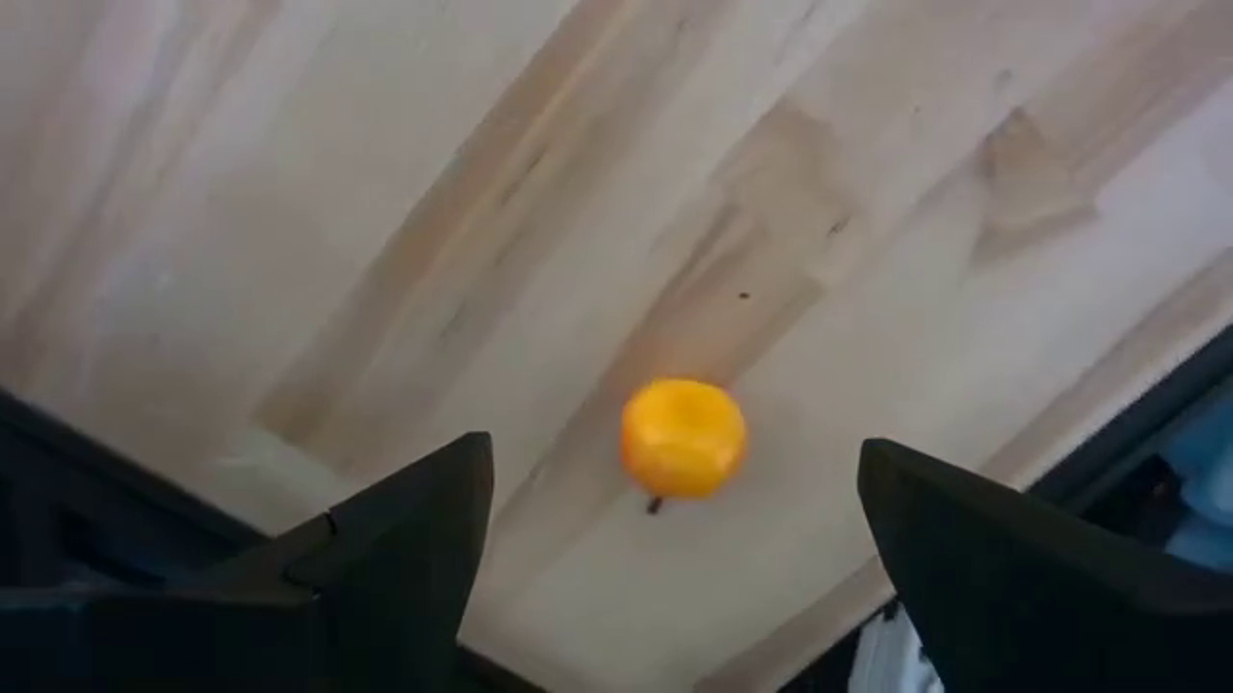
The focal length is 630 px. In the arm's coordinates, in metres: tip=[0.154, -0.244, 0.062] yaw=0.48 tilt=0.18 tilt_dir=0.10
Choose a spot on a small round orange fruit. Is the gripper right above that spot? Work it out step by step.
Small round orange fruit: at (682, 422)
Going straight down, the gripper lands at: (624, 337)
Error right in the image ≈ 0.010 m
Error up in the image ≈ -0.013 m
Image right, in the arm's axes = (cos(yaw), sin(yaw)) = (cos(0.48), sin(0.48)) = (0.887, 0.462)
Image up, in the arm's axes = (-sin(yaw), cos(yaw)) = (-0.462, 0.887)
Move = error right × image right + error up × image up = 0.010 × (0.887, 0.462) + (-0.013) × (-0.462, 0.887) = (0.015, -0.007) m
New position = tip + move = (0.154, -0.244) + (0.015, -0.007) = (0.169, -0.251) m
Length of the move = √(0.015² + (-0.007)²) = 0.017 m
Lined up (within 0.02 m)? 0.017 < 0.02, so yes
